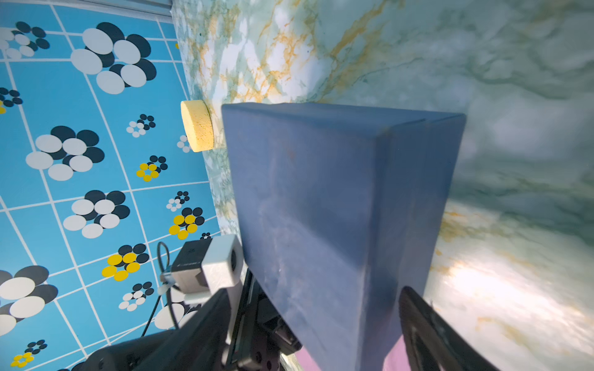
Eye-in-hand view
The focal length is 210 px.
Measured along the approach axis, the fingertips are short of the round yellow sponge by thirty-six centimetres.
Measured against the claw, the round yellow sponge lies left.
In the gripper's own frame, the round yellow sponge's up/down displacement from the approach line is two centimetres up.
